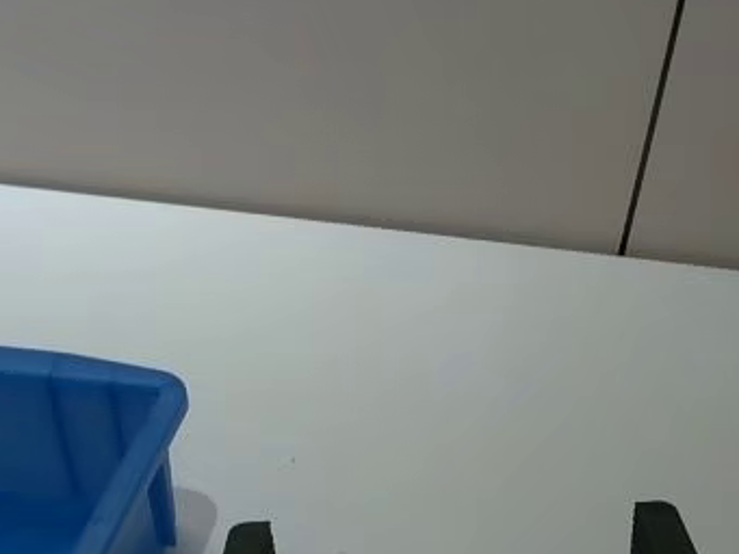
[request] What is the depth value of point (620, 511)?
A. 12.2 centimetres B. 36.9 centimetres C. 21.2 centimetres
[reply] B.
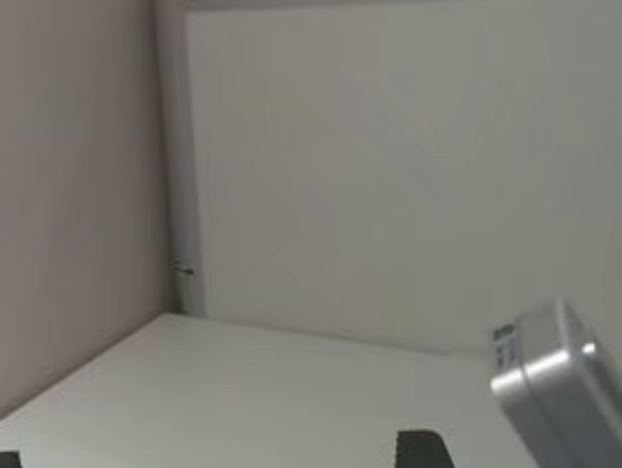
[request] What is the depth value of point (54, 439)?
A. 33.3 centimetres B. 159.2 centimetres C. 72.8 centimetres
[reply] C.
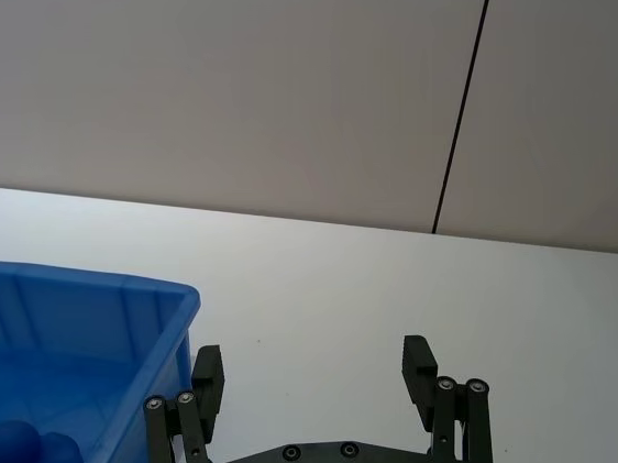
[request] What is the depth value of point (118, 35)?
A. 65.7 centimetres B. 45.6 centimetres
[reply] B.
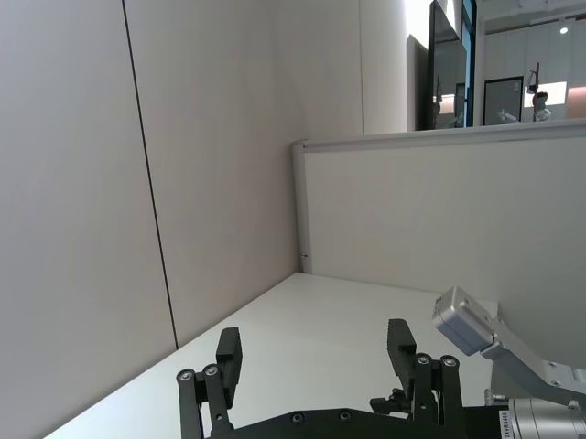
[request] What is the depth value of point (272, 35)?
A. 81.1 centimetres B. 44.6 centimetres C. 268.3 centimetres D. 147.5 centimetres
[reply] A.
